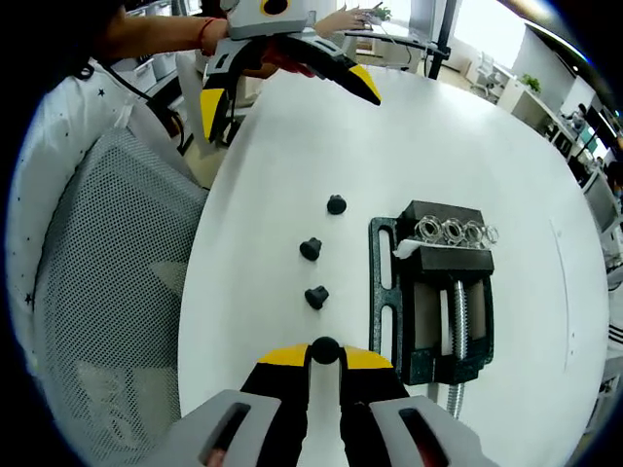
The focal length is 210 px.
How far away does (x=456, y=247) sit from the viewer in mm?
140

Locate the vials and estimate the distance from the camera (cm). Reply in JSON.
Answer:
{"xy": [454, 231], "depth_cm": 14.2}

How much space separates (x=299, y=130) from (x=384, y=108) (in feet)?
0.53

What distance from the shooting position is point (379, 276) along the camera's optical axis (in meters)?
0.17

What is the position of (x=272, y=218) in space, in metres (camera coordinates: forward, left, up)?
(0.203, 0.049, 0.029)

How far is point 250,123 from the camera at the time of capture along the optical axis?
271 millimetres

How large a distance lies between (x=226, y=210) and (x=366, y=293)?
0.553ft

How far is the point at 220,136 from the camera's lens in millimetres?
761

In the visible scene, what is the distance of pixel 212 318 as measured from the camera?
166 mm

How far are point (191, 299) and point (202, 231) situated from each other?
0.07 m

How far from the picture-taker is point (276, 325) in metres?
0.17

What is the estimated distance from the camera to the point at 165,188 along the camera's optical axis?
0.579ft

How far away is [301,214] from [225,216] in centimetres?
8.4

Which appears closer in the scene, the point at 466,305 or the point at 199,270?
the point at 466,305

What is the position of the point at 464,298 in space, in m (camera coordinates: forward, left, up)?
(0.132, -0.114, -0.041)

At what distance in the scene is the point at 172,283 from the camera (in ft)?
0.61

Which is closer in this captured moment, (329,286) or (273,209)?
(329,286)

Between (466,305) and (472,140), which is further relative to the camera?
(472,140)
